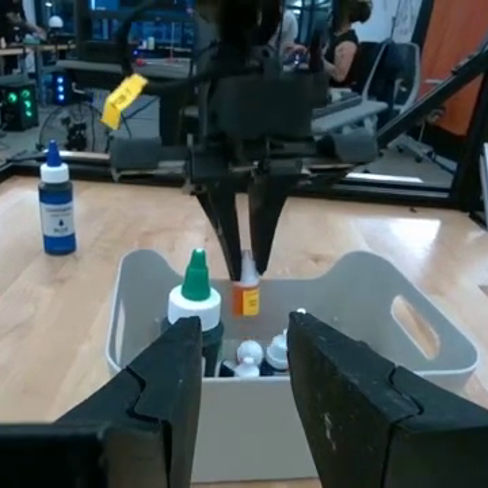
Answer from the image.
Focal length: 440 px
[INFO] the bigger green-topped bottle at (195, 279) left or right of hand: Left.
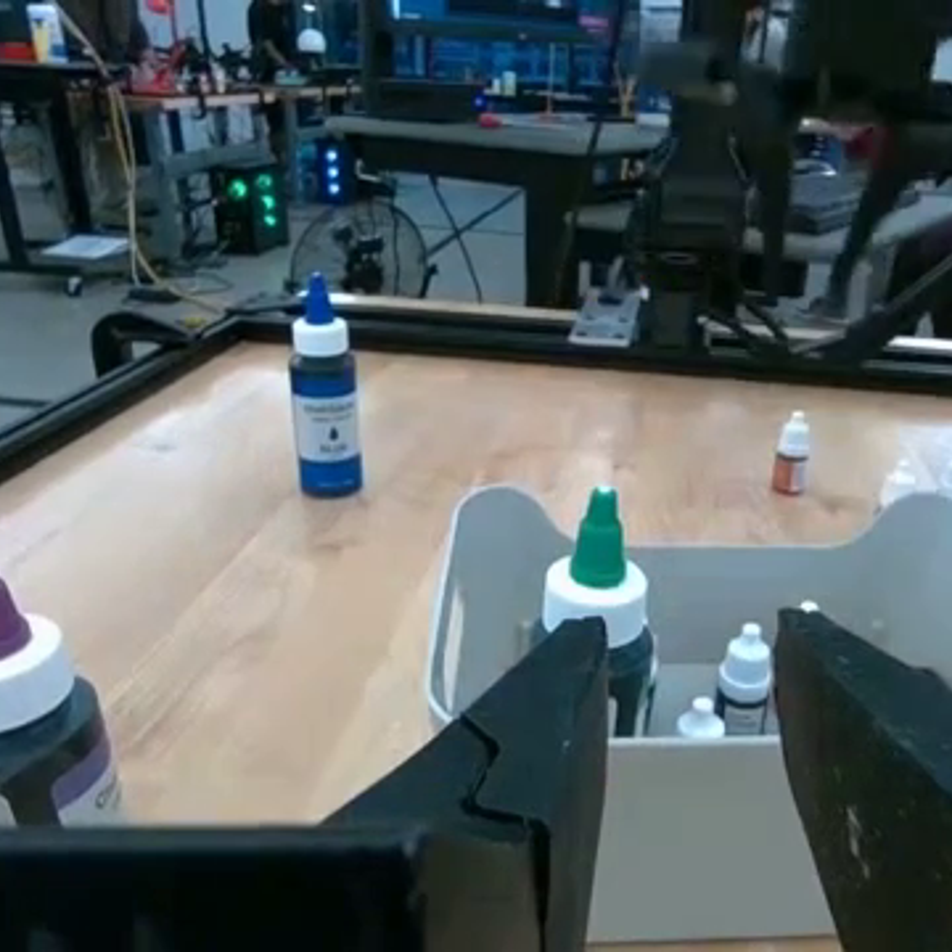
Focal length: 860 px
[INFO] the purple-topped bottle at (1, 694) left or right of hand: Left.
